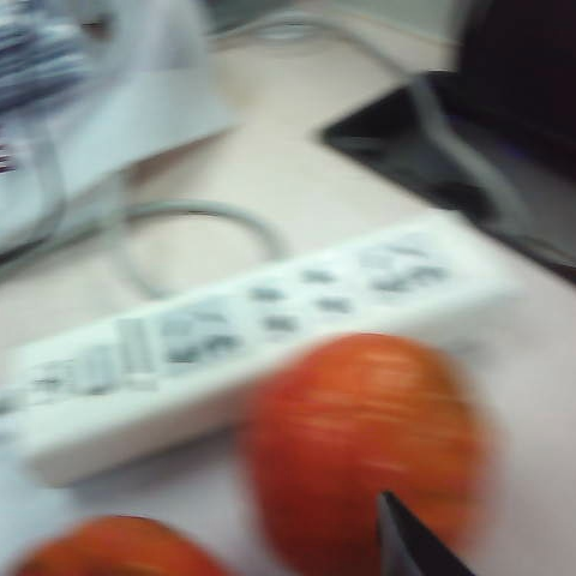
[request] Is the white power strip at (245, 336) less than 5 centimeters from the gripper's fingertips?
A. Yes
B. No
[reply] B
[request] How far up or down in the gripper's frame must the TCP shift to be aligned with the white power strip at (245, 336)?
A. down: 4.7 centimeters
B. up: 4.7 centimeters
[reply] A
